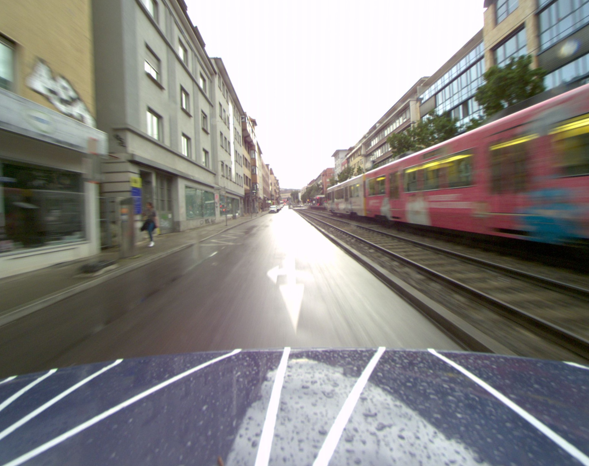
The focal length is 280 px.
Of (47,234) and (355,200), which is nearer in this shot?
(47,234)

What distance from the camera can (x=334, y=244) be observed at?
11.2m

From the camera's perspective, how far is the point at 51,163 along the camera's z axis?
713 centimetres

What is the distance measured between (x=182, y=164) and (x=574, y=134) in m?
16.5

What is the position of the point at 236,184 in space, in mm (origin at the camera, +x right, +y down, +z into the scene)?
(-6847, -5691, 32183)

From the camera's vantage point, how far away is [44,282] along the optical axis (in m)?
6.15

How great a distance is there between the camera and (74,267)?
7592mm

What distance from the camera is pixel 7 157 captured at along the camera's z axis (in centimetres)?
595

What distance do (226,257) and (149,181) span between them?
6.37 metres

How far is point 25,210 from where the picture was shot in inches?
326

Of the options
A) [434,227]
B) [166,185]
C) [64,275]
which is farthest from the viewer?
[166,185]

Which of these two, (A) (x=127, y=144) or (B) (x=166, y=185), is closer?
(A) (x=127, y=144)

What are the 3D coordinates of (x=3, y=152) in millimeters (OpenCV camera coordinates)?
(-6424, -1783, 5864)

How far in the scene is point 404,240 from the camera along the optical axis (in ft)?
35.3

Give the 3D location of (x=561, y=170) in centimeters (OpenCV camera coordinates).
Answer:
(520, -124, 553)

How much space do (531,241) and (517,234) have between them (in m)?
0.29

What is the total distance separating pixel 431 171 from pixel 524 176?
3.82 meters

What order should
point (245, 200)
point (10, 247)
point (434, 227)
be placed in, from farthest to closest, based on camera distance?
point (245, 200), point (434, 227), point (10, 247)

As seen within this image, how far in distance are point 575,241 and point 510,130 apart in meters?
2.83

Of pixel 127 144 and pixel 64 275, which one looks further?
pixel 127 144

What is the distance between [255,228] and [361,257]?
13.1 m

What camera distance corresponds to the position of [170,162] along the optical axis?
47.9 feet

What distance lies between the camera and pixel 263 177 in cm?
7560
